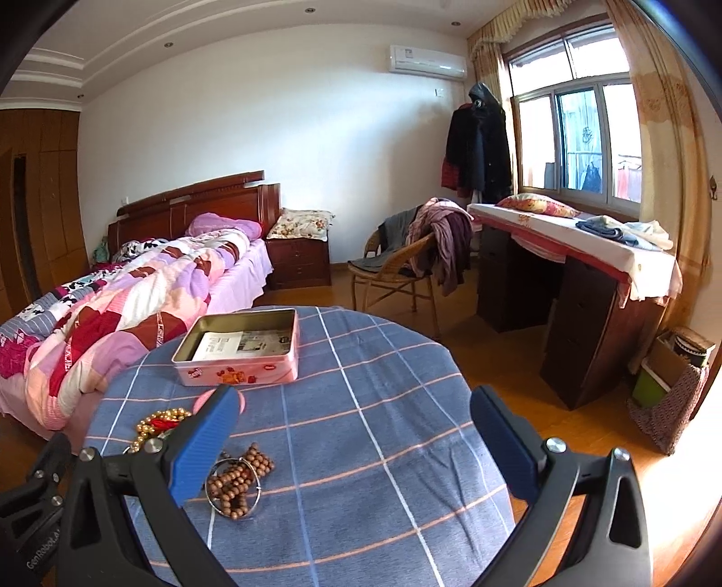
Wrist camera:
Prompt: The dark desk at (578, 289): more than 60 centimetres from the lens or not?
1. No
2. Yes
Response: 2. Yes

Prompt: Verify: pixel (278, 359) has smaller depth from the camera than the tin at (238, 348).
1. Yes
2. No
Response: 1. Yes

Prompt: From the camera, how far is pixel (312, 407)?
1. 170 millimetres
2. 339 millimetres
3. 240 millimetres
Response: 2. 339 millimetres

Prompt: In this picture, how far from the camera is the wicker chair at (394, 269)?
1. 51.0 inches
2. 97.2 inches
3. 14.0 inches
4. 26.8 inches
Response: 1. 51.0 inches

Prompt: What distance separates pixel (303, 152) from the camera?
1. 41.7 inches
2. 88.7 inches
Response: 2. 88.7 inches

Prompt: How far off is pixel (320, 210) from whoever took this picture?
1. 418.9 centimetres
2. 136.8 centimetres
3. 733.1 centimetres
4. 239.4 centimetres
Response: 4. 239.4 centimetres

